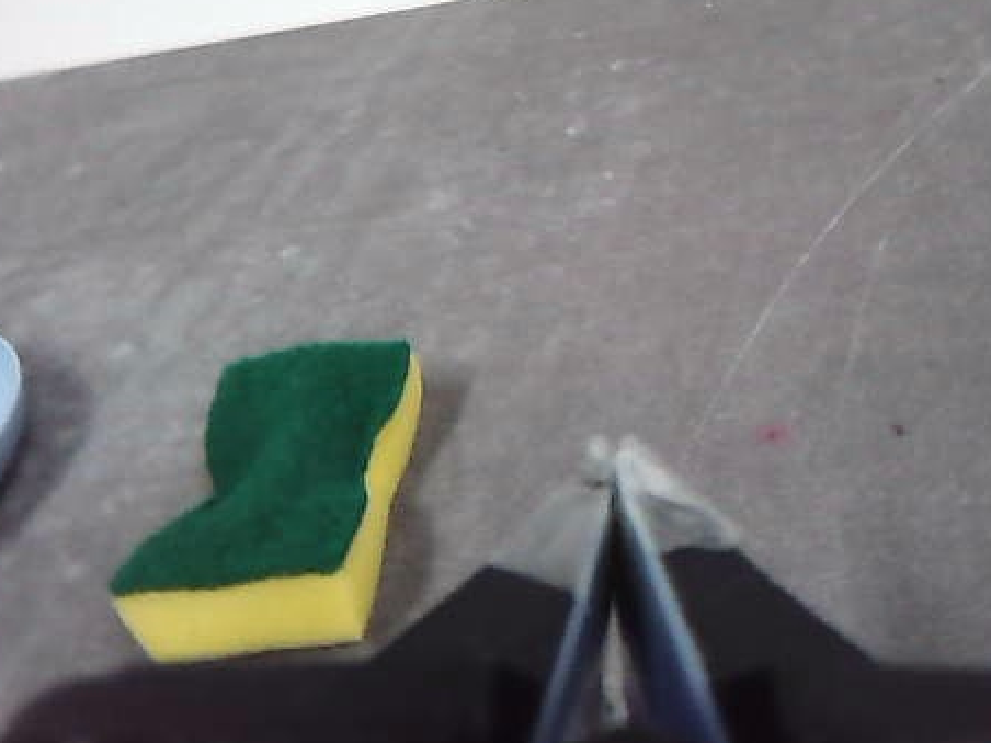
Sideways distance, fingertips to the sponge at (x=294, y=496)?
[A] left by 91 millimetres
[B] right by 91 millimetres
[A]
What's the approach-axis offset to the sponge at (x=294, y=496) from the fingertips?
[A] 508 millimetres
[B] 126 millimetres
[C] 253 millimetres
[B]
